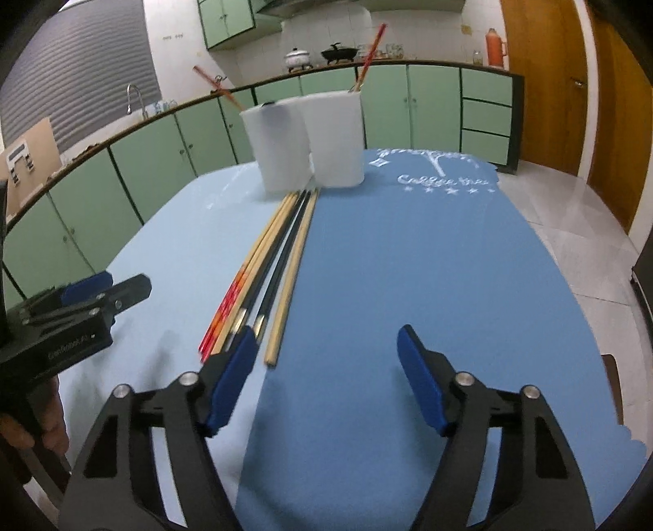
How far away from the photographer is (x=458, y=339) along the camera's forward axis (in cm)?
13.8

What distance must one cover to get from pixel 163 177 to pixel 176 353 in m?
1.52

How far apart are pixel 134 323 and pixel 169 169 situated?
4.875 ft

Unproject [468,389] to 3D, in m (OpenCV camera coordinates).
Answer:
(0.045, 0.039, 0.064)

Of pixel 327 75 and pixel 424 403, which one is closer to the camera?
pixel 424 403

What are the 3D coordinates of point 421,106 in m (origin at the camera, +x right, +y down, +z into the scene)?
(0.648, -1.109, 1.386)

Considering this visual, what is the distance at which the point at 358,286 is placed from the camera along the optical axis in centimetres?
18.5

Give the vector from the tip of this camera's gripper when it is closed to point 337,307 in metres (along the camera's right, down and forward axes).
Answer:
(0.005, -0.008, 0.044)

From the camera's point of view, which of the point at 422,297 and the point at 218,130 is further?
the point at 218,130

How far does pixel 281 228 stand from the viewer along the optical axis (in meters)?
0.25

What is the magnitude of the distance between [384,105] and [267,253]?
1758mm

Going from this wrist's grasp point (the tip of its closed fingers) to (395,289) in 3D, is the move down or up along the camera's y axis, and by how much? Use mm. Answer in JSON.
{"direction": "up", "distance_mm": 20}

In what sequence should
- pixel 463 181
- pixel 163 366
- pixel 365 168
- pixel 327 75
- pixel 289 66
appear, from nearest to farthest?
1. pixel 163 366
2. pixel 463 181
3. pixel 365 168
4. pixel 327 75
5. pixel 289 66

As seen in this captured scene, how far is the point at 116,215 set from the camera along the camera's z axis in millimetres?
1007

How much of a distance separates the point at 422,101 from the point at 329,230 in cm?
169.2

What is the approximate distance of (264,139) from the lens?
278 mm

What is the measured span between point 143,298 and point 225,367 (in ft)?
0.38

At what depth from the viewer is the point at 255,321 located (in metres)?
0.17

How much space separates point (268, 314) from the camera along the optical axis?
6.89 inches

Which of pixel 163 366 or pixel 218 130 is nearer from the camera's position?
pixel 163 366

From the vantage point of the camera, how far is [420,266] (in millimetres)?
191

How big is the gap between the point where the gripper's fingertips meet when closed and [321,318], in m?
0.04

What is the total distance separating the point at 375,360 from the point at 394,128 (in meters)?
1.85

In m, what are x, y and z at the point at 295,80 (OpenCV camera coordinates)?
(-0.255, -1.465, 1.558)

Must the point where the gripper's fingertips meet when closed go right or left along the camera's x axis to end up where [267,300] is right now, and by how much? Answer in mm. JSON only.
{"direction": "left", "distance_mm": 46}

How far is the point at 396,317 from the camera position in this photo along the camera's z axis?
15.9 cm

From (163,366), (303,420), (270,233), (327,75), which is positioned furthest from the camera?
(327,75)
